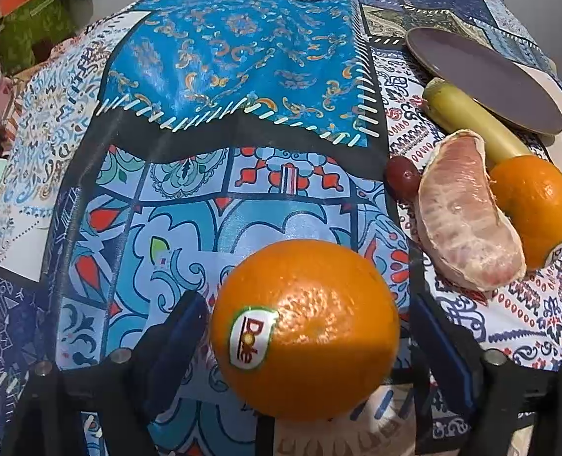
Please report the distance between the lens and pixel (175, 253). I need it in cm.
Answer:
~14.6 cm
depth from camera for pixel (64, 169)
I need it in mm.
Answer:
~168 mm
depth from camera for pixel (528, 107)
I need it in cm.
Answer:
~21.9 cm
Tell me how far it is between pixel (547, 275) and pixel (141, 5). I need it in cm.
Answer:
~42.2 cm
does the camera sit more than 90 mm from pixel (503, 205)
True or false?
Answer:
true
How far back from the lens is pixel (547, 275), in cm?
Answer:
~13.1 cm
